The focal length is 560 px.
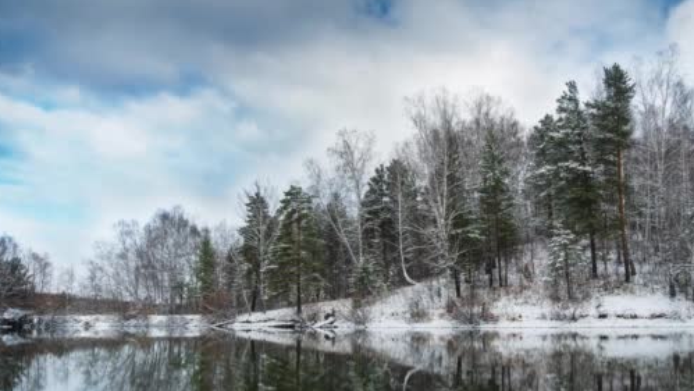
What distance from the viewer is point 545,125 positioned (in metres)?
47.6

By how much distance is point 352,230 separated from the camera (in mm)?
53178

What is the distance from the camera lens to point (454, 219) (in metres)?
44.5

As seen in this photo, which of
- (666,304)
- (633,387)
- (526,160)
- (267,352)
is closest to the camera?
(633,387)

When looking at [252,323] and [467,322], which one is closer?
[467,322]

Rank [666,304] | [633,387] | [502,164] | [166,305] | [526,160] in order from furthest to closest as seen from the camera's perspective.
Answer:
1. [166,305]
2. [526,160]
3. [502,164]
4. [666,304]
5. [633,387]

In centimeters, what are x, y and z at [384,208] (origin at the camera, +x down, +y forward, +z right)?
(122, 5434, 363)

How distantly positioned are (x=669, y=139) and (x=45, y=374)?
40.4 meters

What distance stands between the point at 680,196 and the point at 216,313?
42575 mm

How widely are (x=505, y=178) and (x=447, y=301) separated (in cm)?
1109

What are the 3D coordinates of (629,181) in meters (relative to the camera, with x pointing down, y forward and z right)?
(-1.01, 41.29, 20.69)

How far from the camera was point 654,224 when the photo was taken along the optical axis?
1665 inches

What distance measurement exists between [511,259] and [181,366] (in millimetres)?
35632

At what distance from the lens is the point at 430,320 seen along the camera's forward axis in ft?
132

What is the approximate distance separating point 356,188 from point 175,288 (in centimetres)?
3678

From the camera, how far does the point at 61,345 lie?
34724mm

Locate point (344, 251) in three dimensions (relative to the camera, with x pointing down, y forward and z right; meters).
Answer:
(5.99, 60.29, -0.30)

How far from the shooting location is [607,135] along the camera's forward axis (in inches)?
1458

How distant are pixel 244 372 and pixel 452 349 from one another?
944cm

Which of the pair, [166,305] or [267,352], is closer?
[267,352]

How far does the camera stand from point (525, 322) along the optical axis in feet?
120

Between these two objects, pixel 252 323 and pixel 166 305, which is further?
pixel 166 305

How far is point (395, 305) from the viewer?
44274 mm
